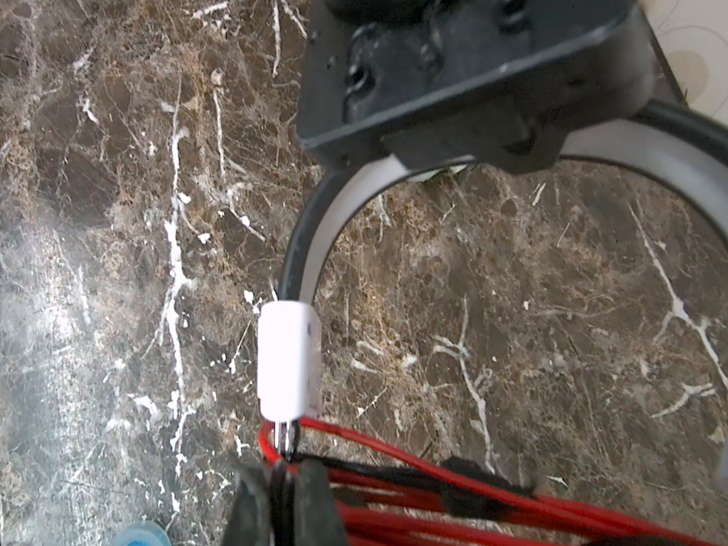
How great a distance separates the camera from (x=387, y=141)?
0.320 feet

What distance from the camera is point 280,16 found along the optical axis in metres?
0.430

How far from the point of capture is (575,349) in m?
0.450

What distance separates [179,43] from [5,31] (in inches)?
6.48

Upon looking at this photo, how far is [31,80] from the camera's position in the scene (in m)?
0.356

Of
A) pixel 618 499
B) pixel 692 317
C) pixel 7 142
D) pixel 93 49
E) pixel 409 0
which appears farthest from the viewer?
pixel 692 317

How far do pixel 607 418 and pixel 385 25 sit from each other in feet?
1.427

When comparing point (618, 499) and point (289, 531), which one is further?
point (618, 499)

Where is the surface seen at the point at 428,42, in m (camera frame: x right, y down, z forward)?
(0.012, -0.044, 0.091)

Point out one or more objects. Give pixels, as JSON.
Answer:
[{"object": "red cord", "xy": [510, 545]}, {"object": "white slider", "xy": [289, 357]}]

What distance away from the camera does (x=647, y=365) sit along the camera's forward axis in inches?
18.34

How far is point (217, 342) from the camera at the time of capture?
36.7 cm

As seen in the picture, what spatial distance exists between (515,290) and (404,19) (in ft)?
1.234

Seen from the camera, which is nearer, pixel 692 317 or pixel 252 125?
pixel 252 125

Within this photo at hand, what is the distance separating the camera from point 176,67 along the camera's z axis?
1.291 feet

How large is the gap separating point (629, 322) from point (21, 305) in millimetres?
537

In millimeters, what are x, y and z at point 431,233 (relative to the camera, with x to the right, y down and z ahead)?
(58, -36, 433)

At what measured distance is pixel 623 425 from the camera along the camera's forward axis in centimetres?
45.0
